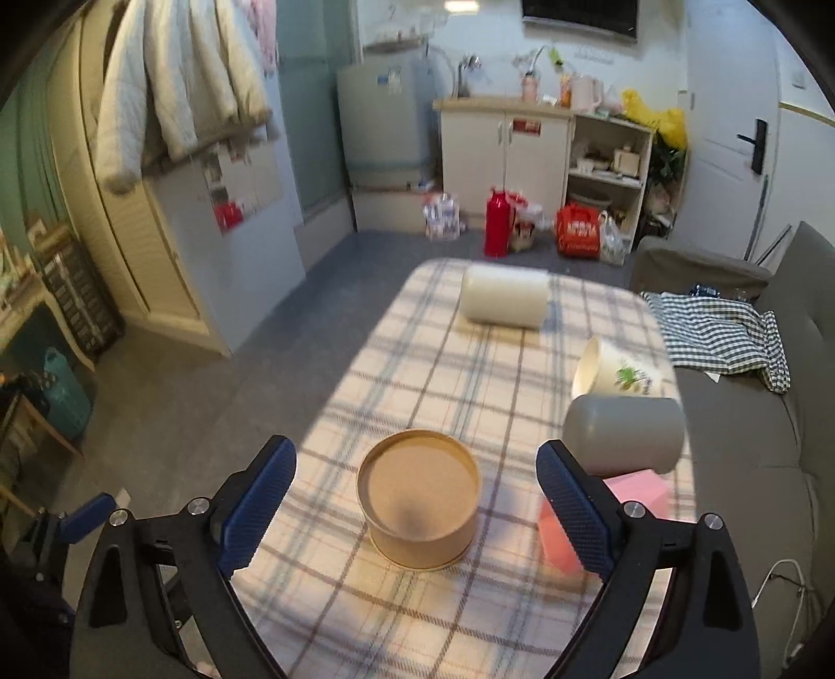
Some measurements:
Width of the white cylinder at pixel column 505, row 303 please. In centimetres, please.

Best guess: 7.3 centimetres.

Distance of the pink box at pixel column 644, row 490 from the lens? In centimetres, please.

Roughly 17.5 centimetres.

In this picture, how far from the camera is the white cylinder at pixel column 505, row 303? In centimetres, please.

36.0 centimetres or so.

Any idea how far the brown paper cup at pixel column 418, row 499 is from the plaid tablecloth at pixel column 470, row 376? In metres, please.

It comes to 0.186 metres.

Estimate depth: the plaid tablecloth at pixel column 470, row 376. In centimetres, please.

It's 33.8 centimetres away.

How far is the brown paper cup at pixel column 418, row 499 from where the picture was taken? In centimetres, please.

About 17.0 centimetres from the camera.

